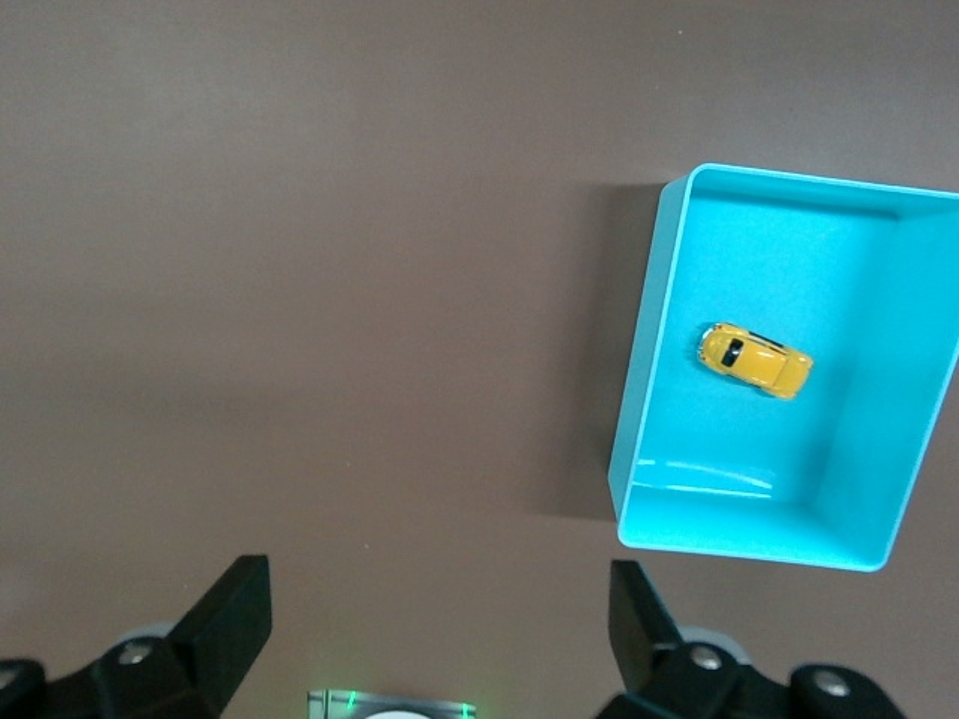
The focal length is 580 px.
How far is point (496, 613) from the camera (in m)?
0.645
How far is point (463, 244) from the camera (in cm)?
54.0
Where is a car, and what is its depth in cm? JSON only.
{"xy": [737, 352], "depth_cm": 53.0}
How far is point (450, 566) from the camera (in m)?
0.630
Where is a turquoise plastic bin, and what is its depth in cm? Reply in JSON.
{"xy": [836, 268], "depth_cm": 54.0}
